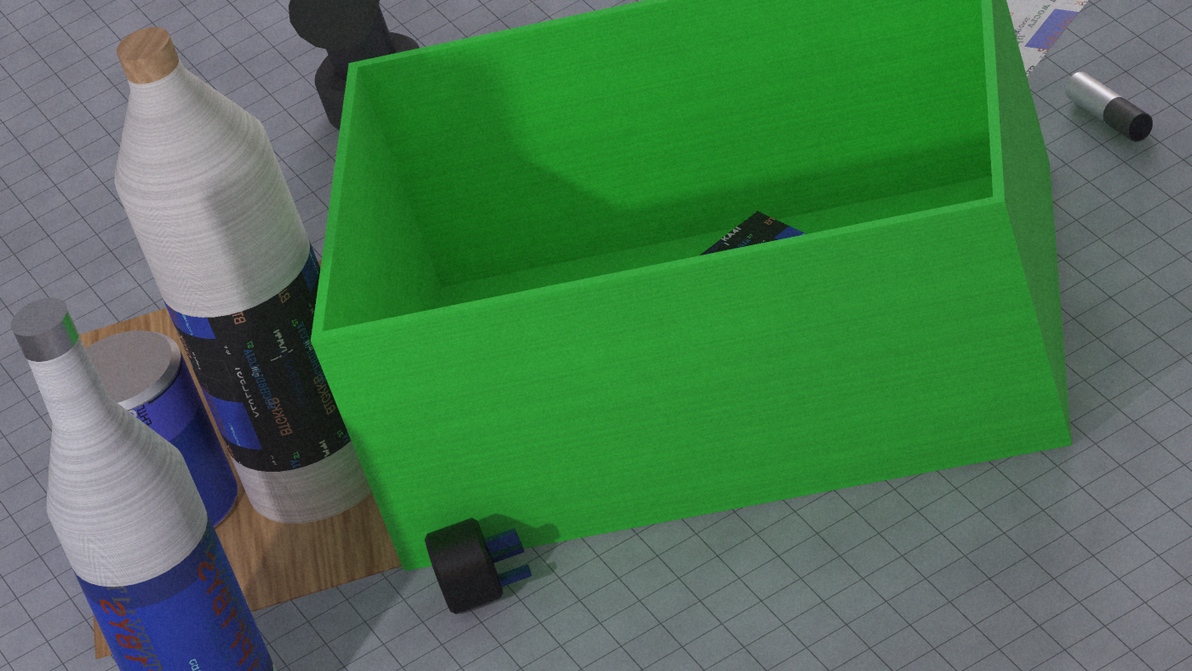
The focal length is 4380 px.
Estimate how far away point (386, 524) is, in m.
2.431
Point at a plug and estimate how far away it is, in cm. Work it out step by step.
Pixel: (472, 564)
Edge pixels: (464, 520), (493, 601)
Apparent size = √((493 - 464)² + (601 - 520)²) = 86 px
True size ≈ 4.7 cm
Depth = focal length × true size / apparent size = 4380 × 4.7 / 86 = 239.4 cm
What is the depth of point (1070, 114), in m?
2.614
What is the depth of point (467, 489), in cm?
241.2
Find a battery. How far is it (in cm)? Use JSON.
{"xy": [1108, 106], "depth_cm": 258.1}
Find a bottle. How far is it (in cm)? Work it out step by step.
Pixel: (133, 519)
Edge pixels: (55, 529), (188, 471)
Apparent size = √((188 - 55)² + (529 - 471)²) = 145 px
True size ≈ 7.5 cm
Depth = focal length × true size / apparent size = 4380 × 7.5 / 145 = 226.6 cm
